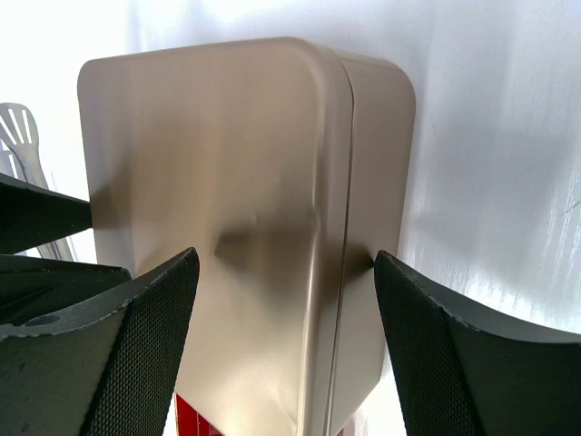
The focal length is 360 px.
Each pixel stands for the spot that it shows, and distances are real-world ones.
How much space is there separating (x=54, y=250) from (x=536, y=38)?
54.6 cm

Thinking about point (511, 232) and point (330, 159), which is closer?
point (330, 159)

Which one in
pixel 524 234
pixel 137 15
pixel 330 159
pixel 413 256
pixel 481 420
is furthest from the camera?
pixel 137 15

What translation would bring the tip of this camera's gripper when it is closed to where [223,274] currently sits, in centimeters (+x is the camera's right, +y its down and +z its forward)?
(-2.6, 0.6, 0.2)

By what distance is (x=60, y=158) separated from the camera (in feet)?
1.400

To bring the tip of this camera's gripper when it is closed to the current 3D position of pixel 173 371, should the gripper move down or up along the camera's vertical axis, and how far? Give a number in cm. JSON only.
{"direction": "down", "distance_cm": 3.5}

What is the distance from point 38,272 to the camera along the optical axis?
0.162m

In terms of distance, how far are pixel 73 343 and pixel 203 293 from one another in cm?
9.9

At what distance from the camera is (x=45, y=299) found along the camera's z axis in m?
0.172

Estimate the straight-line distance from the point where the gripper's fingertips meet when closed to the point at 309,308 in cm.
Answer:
2.9

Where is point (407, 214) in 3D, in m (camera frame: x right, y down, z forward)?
(0.053, -0.001, 0.164)

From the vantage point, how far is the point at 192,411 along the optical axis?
34.0 centimetres

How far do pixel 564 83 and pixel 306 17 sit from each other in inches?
4.50

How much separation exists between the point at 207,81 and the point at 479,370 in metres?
0.124

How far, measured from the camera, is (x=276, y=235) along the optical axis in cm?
12.7

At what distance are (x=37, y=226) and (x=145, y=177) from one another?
3.97 inches

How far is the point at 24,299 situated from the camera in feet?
0.542

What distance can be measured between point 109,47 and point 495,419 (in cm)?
35.2

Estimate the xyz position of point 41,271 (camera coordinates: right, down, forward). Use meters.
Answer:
(-0.116, 0.025, 0.163)

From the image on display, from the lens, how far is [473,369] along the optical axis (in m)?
0.070

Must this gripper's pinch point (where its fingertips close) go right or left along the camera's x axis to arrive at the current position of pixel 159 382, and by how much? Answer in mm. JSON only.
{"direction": "left", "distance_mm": 37}

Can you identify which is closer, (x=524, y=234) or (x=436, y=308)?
(x=436, y=308)

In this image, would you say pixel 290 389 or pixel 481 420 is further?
pixel 290 389

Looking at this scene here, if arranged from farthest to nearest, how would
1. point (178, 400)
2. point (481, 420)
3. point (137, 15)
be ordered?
point (178, 400)
point (137, 15)
point (481, 420)

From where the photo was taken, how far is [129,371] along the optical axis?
88 mm

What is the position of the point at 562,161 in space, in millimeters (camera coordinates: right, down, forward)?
(95, -20, 123)

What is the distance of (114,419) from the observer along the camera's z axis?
3.21 inches
